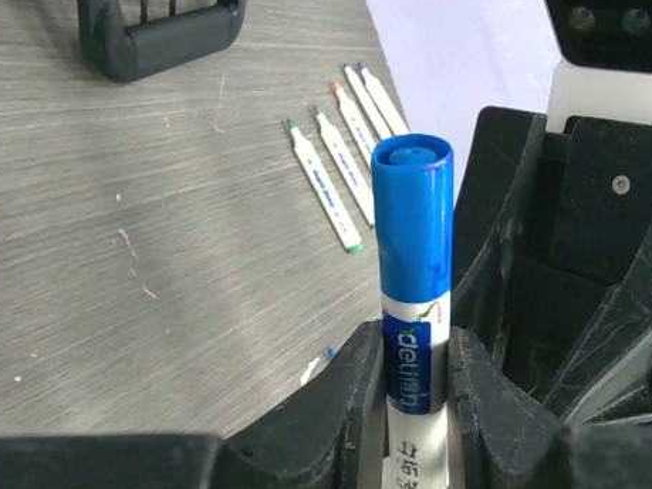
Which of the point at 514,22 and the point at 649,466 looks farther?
the point at 514,22

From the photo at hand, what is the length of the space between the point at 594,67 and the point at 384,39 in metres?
0.499

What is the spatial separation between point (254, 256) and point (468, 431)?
328mm

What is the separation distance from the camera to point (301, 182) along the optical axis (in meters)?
0.464

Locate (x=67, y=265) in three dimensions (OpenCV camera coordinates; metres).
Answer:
(-0.117, 0.010, 0.303)

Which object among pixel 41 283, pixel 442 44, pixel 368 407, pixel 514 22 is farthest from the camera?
pixel 442 44

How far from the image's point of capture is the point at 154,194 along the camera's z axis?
0.353 m

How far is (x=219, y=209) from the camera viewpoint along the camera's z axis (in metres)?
0.390

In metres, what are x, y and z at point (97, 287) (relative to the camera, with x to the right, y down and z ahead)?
(-0.107, 0.021, 0.311)

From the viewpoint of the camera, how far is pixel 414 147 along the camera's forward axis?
0.385 feet

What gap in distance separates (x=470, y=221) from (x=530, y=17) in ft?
1.524

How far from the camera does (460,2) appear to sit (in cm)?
60.4

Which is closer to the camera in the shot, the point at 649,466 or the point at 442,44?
the point at 649,466

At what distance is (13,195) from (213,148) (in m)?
0.132

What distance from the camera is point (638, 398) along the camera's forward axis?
0.543 ft

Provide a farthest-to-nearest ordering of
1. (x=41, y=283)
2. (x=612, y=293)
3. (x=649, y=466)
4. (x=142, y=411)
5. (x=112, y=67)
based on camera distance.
1. (x=112, y=67)
2. (x=142, y=411)
3. (x=41, y=283)
4. (x=612, y=293)
5. (x=649, y=466)

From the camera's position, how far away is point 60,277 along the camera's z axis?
11.76 inches

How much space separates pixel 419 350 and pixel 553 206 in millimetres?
92

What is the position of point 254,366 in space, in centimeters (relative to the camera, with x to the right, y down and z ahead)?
(-4.1, 7.3, 37.8)

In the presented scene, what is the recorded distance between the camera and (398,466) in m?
0.143

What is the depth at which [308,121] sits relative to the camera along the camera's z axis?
0.491m

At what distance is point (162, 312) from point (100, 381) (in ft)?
0.165

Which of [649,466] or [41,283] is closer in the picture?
[649,466]
